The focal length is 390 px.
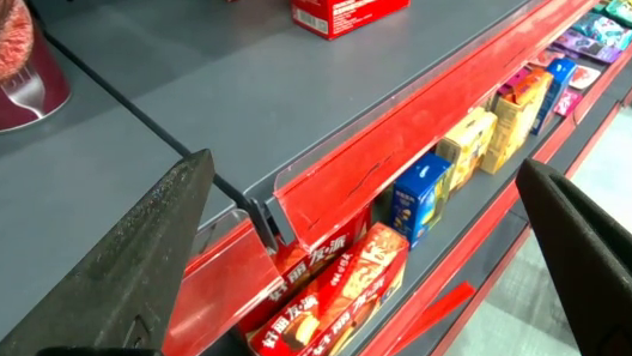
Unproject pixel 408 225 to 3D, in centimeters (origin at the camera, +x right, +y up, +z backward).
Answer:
(14.5, -7.6, -61.7)

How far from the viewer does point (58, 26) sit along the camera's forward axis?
329 millimetres

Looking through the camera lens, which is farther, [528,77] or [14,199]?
[528,77]

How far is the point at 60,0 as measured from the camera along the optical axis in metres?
0.337

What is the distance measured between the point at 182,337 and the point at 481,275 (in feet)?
3.407

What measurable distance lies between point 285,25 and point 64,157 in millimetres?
178

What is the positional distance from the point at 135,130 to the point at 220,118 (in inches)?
2.18

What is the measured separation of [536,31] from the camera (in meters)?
0.331

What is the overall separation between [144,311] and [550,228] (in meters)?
0.100

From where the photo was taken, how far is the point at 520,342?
102.4 cm

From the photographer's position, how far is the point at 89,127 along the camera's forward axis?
248mm

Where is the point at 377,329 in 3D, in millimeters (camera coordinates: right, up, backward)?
(89, -219, -567)

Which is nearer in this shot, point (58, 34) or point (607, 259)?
point (607, 259)

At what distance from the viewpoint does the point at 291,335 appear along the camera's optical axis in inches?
17.73

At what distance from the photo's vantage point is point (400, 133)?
243 mm

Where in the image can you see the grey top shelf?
(192,101)

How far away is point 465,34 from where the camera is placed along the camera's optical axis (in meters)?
0.286

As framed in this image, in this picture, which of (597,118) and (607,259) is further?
(597,118)
